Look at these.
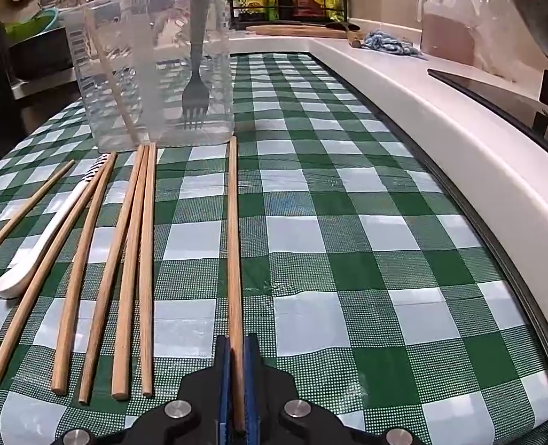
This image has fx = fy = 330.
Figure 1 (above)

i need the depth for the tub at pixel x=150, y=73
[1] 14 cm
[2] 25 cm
[2] 25 cm
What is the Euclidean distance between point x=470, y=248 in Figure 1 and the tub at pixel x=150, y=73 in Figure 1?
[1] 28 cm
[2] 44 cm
[1] 28 cm
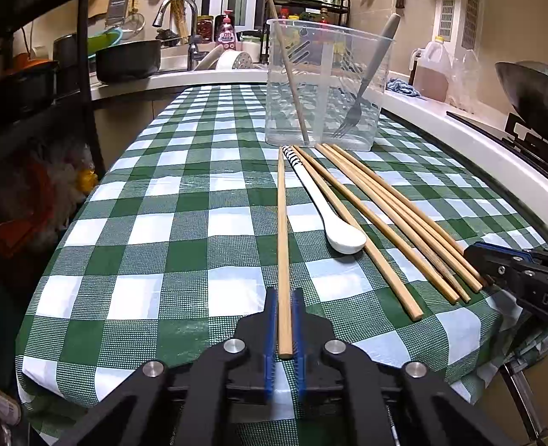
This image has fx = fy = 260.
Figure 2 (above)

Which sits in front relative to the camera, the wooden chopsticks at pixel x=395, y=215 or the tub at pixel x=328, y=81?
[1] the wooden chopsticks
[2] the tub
[1] the wooden chopsticks
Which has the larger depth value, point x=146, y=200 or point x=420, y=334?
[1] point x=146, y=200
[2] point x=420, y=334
[1] point x=146, y=200
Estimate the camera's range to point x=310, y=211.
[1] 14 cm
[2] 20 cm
[2] 20 cm
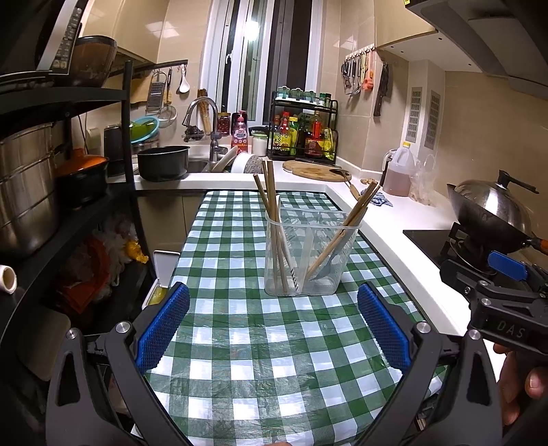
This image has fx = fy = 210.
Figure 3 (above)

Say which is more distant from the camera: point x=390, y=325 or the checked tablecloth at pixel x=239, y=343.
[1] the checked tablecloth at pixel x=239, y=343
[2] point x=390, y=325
[1] the checked tablecloth at pixel x=239, y=343
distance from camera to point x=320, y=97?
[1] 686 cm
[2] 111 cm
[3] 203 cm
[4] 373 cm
[2] 111 cm
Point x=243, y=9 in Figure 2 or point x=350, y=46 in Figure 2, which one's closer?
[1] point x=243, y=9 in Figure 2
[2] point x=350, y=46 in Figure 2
[2] point x=350, y=46 in Figure 2
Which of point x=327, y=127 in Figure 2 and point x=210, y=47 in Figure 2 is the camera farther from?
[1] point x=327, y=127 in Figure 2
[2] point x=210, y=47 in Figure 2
[2] point x=210, y=47 in Figure 2
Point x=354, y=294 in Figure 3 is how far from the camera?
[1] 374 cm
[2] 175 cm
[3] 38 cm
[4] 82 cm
[3] 38 cm
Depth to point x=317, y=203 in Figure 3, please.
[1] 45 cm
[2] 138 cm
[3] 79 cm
[3] 79 cm
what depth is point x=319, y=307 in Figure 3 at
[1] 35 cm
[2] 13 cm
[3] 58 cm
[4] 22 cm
[1] 35 cm
